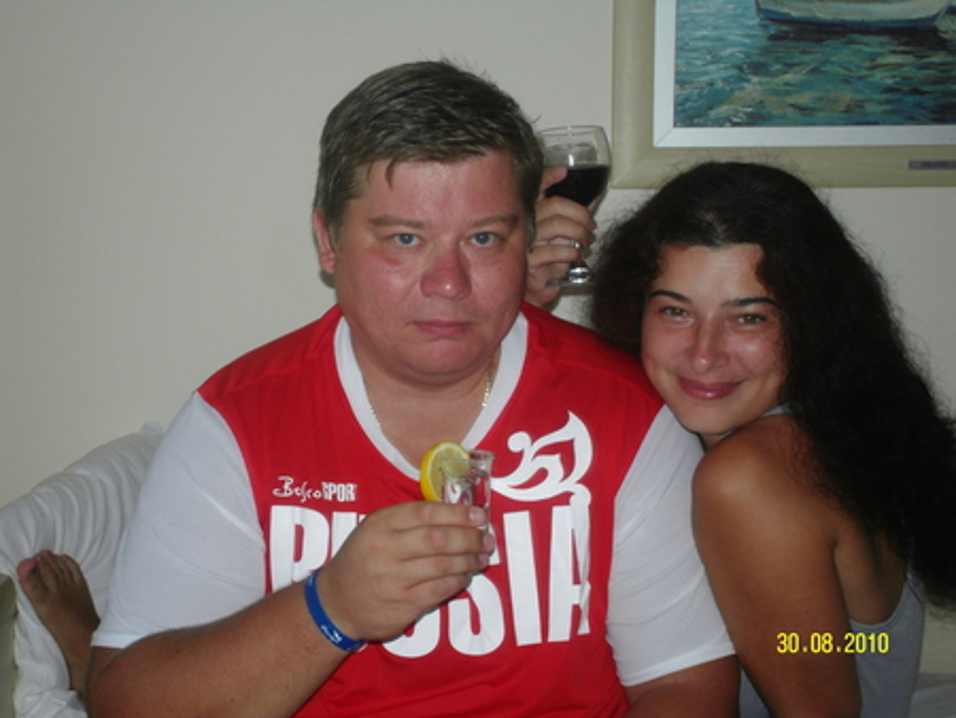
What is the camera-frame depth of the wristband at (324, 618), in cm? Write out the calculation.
Opposite edges: (306, 577), (353, 652)
True size parallel to the image plane ≈ 6.9 cm
Size in pixels = sqrt((353 - 306)^2 + (652 - 577)^2) = 89 px
Focal length ≈ 2200 px
Distance = focal length * true size / size in pixels = 2200 * 6.9 / 89 = 170.6 cm
